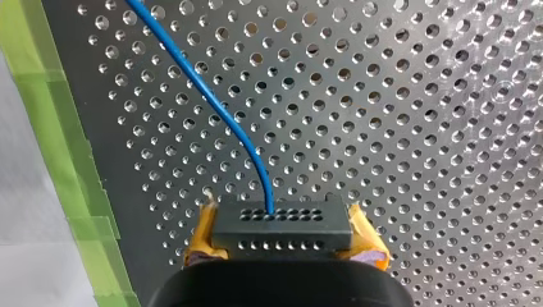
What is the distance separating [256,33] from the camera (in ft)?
0.867

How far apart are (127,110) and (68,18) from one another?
0.072 metres

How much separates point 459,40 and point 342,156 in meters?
0.114

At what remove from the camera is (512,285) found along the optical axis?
0.361 metres

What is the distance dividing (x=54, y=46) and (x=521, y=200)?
37.8 centimetres

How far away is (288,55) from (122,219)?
0.662ft

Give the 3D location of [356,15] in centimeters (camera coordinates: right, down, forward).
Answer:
(5.6, -9.9, 25.7)

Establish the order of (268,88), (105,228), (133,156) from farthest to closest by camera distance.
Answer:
(105,228) > (133,156) > (268,88)

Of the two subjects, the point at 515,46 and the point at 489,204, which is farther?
the point at 489,204

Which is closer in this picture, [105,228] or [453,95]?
[453,95]

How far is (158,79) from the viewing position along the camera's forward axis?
281 mm

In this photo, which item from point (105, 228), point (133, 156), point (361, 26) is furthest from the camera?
point (105, 228)

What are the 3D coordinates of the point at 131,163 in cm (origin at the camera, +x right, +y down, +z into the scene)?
(-11.5, -0.1, 31.3)

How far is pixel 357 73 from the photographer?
275 mm

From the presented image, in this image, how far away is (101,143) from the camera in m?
0.307

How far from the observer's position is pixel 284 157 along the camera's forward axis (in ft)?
1.005

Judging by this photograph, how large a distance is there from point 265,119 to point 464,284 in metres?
0.244

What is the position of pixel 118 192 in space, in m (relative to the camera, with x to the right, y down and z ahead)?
(-0.131, 0.024, 0.326)

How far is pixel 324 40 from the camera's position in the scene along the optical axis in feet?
0.869

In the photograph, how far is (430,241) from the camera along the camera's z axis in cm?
33.9

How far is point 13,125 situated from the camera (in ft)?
1.001

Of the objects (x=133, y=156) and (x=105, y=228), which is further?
(x=105, y=228)

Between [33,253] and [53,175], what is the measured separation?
0.099 m
